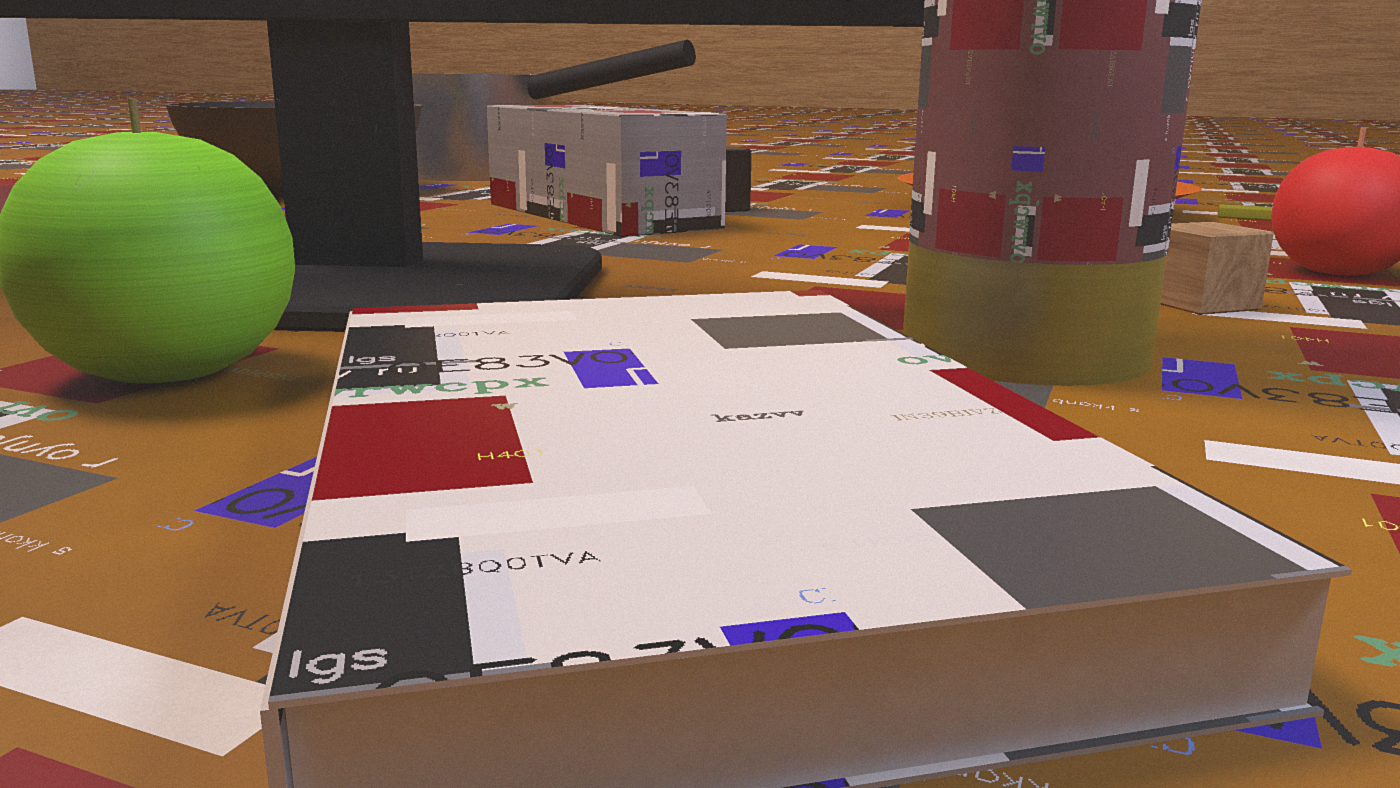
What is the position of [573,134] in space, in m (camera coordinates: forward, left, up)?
(0.700, 0.082, 0.168)

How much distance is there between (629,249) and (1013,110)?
0.317 metres

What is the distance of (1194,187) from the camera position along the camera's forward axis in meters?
0.795

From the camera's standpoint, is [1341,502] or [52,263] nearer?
[1341,502]

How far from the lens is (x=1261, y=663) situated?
168 millimetres

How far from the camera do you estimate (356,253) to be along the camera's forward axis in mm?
499

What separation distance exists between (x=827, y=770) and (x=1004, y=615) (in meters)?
0.033

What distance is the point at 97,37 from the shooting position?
471.1 cm

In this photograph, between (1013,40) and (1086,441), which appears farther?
(1013,40)

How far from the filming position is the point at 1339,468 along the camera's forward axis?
28.2 cm

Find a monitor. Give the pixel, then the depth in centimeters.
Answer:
(373,137), 48.3 centimeters

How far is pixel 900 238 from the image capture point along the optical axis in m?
0.677

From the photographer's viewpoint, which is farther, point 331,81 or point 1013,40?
point 331,81

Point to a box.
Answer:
(610, 166)

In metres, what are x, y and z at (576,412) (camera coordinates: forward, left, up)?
(0.236, 0.027, -0.004)

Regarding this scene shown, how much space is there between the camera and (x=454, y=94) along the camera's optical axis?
977mm

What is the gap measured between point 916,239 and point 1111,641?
0.239 meters

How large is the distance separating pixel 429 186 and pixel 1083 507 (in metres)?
0.846

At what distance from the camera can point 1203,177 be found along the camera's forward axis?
113.4cm
